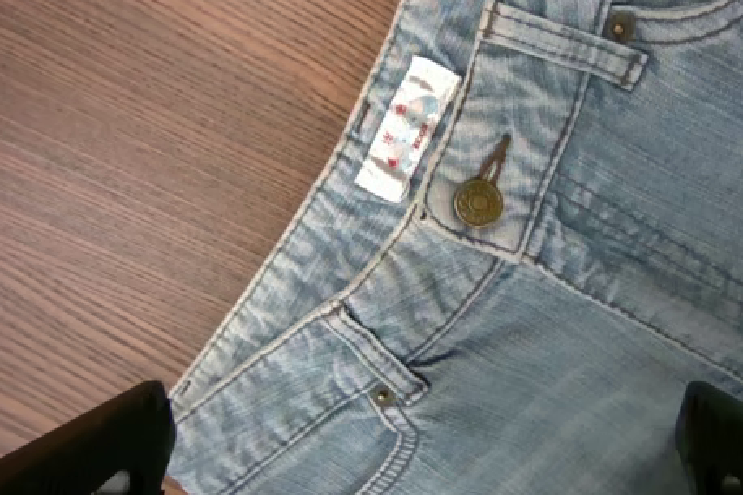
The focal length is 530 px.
Must the end effector translate rightward to align with the denim at x=711, y=249? Yes or no?

yes

Along the direction of approach, how far does the denim at x=711, y=249 lie ahead of the tips?

109 millimetres ahead.

